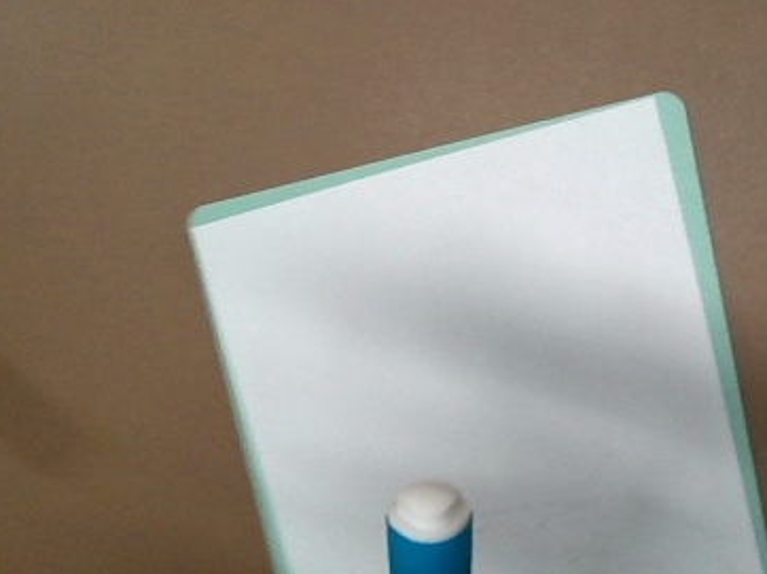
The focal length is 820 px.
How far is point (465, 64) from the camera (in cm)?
34.6
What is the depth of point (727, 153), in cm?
33.6
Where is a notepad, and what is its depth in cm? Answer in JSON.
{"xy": [490, 316], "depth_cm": 35.6}
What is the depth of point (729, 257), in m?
0.341
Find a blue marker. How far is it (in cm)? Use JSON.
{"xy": [429, 517], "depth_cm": 14.4}
